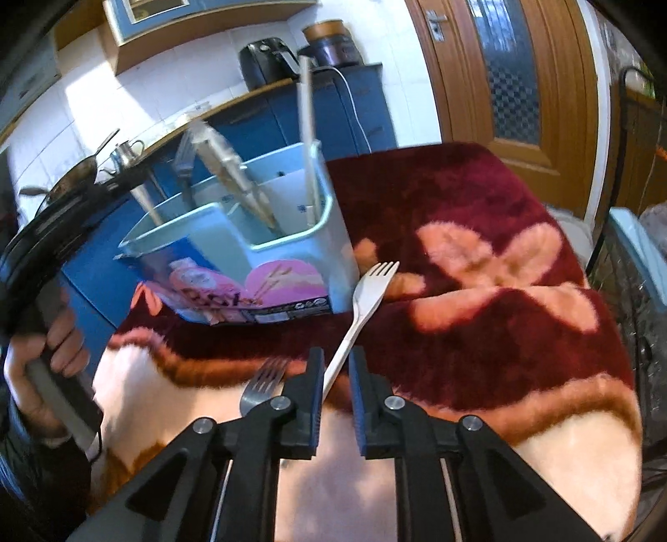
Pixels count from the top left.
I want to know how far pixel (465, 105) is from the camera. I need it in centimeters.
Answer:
Pixel (465, 105) sits about 90 cm away.
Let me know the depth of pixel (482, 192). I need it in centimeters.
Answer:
The camera is 23 cm from pixel (482, 192).
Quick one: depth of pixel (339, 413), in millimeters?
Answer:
It's roughly 135 mm from the lens.
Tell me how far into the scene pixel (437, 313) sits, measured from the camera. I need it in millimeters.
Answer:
Its depth is about 155 mm.
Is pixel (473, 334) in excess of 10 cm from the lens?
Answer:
Yes
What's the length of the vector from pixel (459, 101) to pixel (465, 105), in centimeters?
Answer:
approx 4 cm
